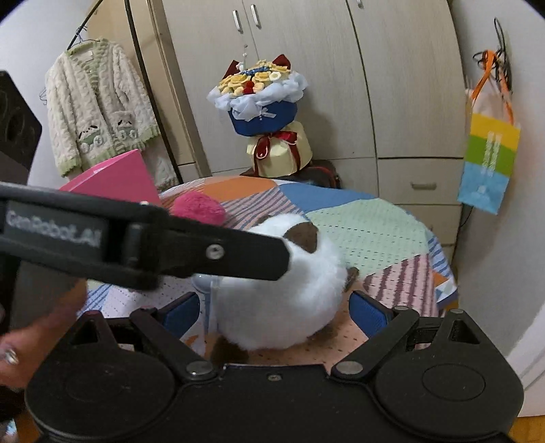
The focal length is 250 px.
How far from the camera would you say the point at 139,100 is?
3.172 ft

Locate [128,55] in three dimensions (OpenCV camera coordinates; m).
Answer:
(-0.770, -0.973, 0.929)

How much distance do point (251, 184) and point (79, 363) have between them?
40.3 centimetres

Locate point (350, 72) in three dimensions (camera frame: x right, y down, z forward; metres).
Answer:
(0.252, -0.539, 0.676)

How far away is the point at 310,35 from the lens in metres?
0.639

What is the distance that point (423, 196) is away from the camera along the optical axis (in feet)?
2.722

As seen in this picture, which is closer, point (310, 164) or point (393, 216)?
point (393, 216)

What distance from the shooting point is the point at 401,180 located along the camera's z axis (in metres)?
0.828

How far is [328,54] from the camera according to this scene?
662 millimetres

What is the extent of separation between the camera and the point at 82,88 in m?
0.746

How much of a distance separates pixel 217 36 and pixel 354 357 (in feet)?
3.469

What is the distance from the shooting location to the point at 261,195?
0.375 metres

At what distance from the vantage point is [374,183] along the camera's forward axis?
878 millimetres

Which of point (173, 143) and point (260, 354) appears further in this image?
point (173, 143)

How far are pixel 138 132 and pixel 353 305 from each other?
127.3 cm

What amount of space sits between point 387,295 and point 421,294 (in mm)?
28

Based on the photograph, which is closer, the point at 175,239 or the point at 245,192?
the point at 175,239
